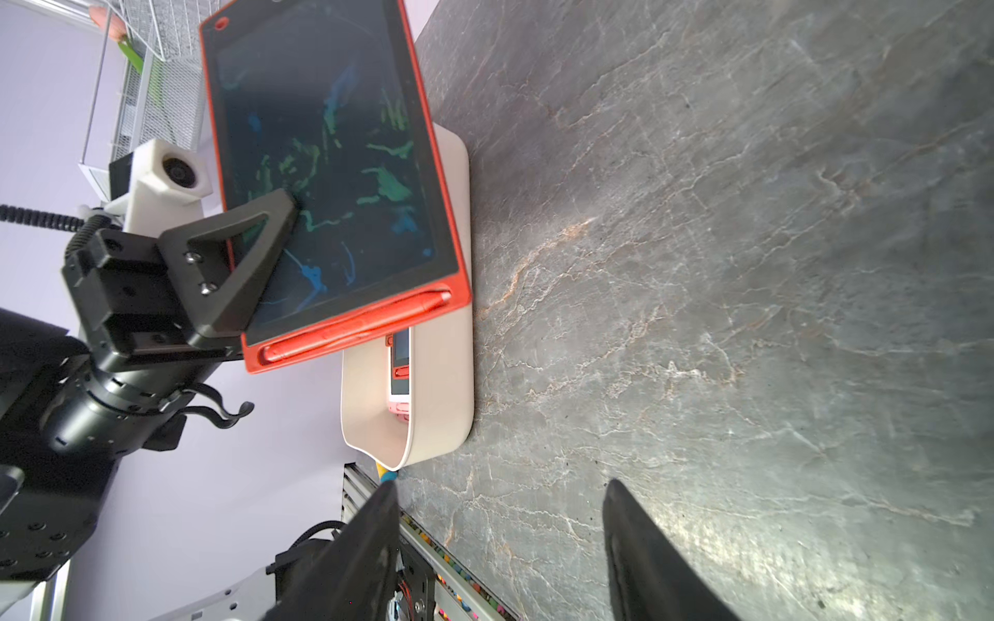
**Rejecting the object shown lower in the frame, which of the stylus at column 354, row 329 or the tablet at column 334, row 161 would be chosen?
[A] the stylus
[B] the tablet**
B

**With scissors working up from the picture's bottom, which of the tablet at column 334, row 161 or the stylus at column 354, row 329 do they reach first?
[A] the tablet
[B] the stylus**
B

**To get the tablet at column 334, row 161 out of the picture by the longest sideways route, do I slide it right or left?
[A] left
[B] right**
B

